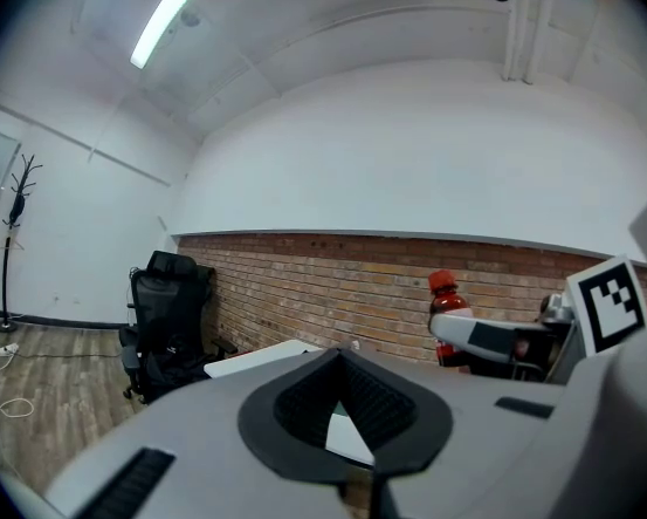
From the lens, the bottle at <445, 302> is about 15.4 cm away.
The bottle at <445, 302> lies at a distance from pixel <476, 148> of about 106.5 cm.
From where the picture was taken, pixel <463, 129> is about 69.5 cm away.
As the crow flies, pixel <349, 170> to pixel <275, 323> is 110.4 cm.
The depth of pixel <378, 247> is 95.5 cm.
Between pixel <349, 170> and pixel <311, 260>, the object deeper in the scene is pixel <311, 260>.
